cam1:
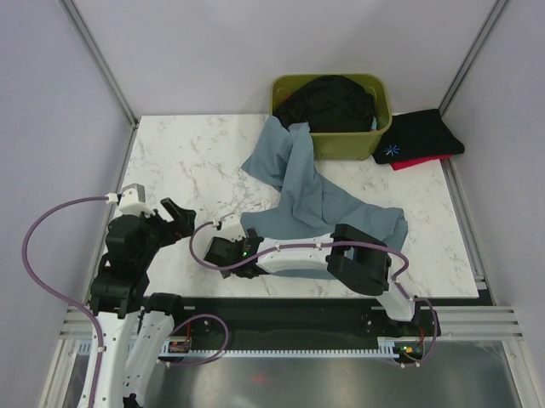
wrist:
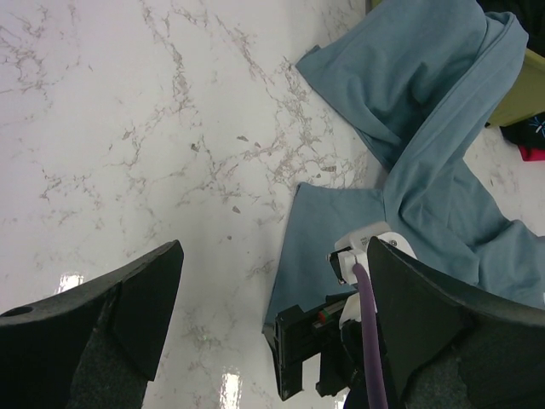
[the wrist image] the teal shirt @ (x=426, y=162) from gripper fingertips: 0.362 m
